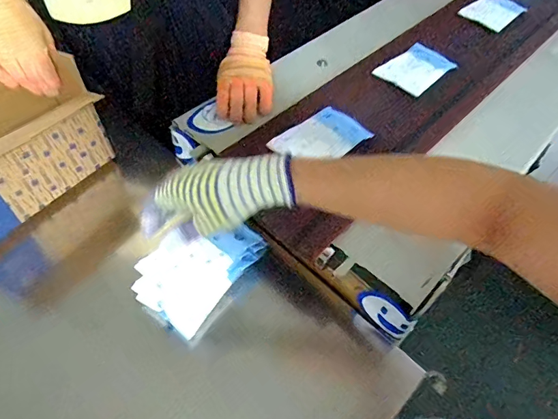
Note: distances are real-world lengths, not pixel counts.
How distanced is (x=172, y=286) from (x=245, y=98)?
0.294 meters

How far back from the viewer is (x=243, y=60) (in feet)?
2.233

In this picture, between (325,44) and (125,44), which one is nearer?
(125,44)

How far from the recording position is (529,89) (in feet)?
4.316

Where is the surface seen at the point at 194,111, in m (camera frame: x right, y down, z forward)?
(-0.125, -0.145, 0.639)

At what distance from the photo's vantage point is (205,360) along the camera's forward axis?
2.199 ft

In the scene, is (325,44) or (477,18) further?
(325,44)

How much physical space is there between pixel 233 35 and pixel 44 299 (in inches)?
19.60

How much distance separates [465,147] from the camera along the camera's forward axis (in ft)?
5.153

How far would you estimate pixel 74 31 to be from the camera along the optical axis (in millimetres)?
611

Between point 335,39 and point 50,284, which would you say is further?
point 335,39

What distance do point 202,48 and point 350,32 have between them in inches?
19.87

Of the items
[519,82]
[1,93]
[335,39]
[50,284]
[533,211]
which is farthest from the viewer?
[519,82]

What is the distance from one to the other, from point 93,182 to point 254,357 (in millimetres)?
363

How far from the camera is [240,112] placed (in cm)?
63.1

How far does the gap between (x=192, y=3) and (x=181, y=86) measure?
0.123 m

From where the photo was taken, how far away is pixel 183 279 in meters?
0.511

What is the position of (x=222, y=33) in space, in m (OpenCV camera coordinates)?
(-0.090, -0.278, 0.681)

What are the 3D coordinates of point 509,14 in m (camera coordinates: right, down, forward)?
(0.442, -0.373, 0.828)

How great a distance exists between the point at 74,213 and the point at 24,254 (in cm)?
8.5

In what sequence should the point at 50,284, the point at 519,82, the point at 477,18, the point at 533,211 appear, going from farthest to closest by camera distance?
the point at 519,82, the point at 477,18, the point at 50,284, the point at 533,211

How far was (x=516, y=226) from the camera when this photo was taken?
1.112ft

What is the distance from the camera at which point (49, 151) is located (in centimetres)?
57.7
